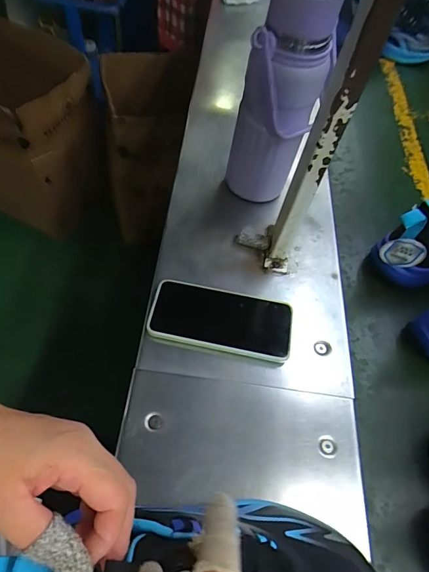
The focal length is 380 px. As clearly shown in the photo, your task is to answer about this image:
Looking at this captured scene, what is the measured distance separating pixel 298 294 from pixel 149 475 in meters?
0.274

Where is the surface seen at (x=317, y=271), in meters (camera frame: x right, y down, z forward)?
(0.135, -0.018, 0.509)

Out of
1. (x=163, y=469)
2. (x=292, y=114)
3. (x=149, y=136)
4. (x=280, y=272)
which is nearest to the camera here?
(x=163, y=469)

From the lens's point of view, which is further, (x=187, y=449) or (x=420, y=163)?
(x=420, y=163)

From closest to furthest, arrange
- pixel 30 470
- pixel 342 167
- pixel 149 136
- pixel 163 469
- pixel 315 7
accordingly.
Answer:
pixel 30 470, pixel 163 469, pixel 315 7, pixel 342 167, pixel 149 136

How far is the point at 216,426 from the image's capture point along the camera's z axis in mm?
380

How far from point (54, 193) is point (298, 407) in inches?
44.80

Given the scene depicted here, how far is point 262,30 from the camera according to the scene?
400 millimetres

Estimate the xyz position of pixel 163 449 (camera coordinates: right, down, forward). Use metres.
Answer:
(-0.050, 0.159, 0.358)

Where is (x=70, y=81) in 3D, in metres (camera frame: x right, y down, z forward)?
(-0.428, -0.605, 1.119)

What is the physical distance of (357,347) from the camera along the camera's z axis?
1.549ft

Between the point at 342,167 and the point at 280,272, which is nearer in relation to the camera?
the point at 280,272

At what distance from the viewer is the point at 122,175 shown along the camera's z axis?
1.181 meters

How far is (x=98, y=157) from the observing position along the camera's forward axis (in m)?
1.135

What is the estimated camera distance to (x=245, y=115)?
49.4 centimetres

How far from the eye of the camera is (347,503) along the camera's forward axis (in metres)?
0.350

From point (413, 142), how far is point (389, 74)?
0.822 ft

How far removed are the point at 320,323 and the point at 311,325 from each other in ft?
0.037

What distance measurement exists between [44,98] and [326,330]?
95.9cm

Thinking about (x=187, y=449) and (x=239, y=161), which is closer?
(x=187, y=449)

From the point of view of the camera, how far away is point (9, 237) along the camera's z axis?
126.2 centimetres

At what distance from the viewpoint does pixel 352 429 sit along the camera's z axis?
15.55 inches

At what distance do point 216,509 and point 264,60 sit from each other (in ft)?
1.434
